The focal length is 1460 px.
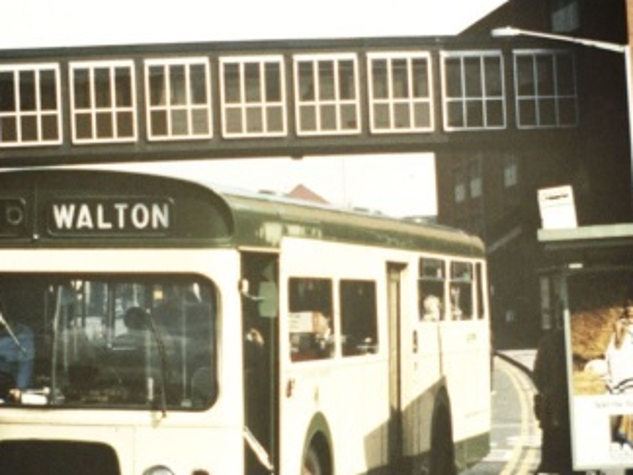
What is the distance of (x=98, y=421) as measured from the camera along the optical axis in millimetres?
9630

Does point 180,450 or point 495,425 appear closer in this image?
point 180,450

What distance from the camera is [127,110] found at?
5498 cm

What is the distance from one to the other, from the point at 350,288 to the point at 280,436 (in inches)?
90.4

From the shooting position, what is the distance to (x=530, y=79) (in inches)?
2157

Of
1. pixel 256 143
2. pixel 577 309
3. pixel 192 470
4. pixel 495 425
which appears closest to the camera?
pixel 192 470

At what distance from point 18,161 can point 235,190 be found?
150 feet

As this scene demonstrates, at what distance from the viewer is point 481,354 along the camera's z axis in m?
17.8

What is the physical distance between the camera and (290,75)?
55.5 m

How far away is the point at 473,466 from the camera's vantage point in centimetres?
1874

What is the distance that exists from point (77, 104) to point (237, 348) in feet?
152

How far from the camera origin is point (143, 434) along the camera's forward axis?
9.59m

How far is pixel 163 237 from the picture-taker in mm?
9839

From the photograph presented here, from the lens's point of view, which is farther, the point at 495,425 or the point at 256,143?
the point at 256,143

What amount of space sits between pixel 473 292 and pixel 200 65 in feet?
128

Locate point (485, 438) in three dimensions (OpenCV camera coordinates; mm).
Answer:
(2088, 2488, 18078)

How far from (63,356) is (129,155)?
45418 millimetres

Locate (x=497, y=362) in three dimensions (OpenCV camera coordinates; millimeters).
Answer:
(6003, 4159, 48692)

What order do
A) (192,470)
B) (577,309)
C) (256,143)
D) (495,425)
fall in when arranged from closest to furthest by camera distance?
1. (192,470)
2. (577,309)
3. (495,425)
4. (256,143)

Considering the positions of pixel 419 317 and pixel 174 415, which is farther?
pixel 419 317

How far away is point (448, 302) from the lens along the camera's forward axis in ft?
52.5

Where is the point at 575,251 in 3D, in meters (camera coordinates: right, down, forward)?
(2.35, 0.13, 13.35)

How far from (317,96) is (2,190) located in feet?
150
